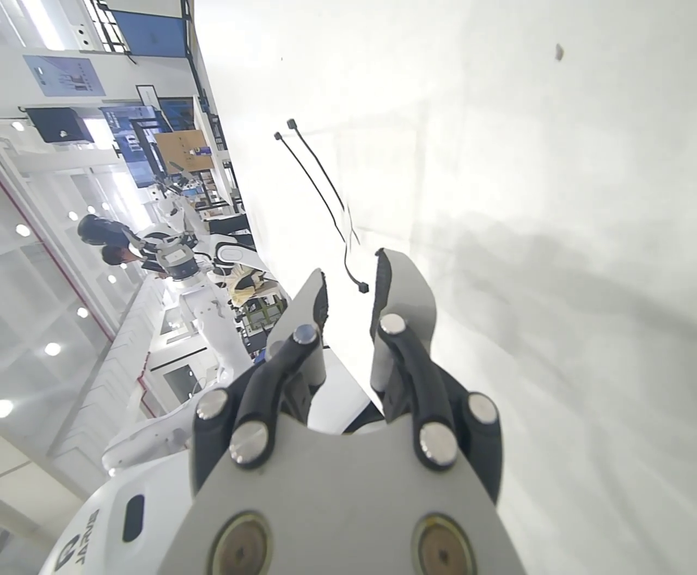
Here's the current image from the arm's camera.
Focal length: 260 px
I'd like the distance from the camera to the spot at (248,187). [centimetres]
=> About 58.8 centimetres
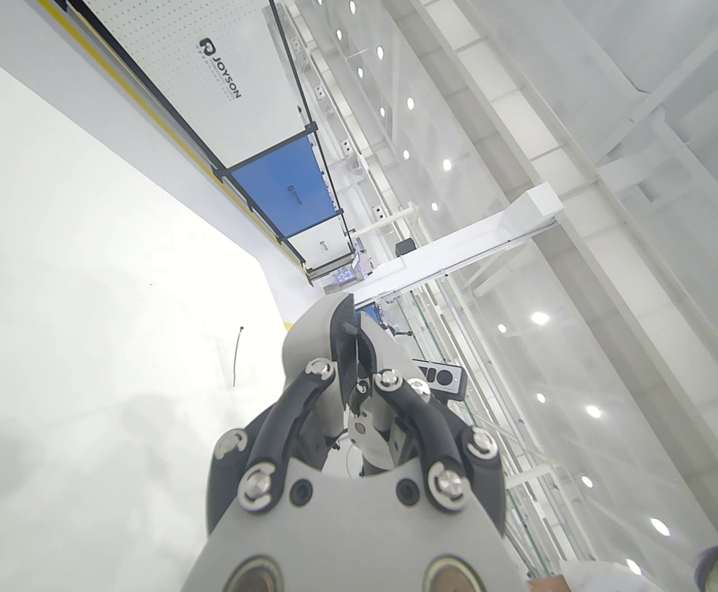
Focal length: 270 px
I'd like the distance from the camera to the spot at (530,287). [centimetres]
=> About 314.8 centimetres
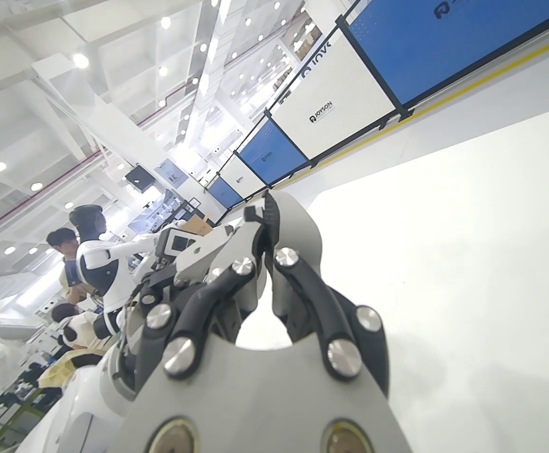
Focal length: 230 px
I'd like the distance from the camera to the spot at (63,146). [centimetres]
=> About 553.9 centimetres
